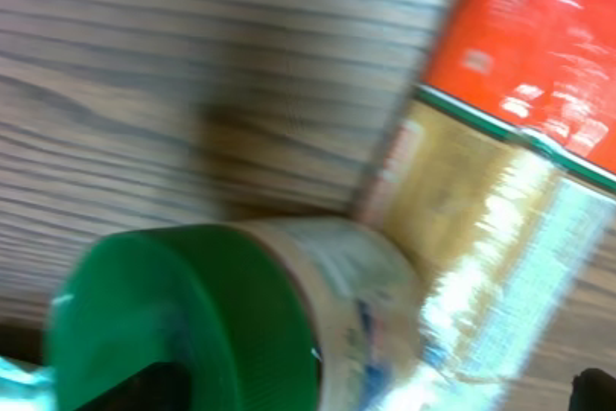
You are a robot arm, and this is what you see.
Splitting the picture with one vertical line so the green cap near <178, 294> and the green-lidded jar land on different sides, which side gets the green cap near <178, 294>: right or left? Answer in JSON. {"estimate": "left"}
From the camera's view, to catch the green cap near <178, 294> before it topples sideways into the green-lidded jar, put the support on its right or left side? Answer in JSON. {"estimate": "right"}
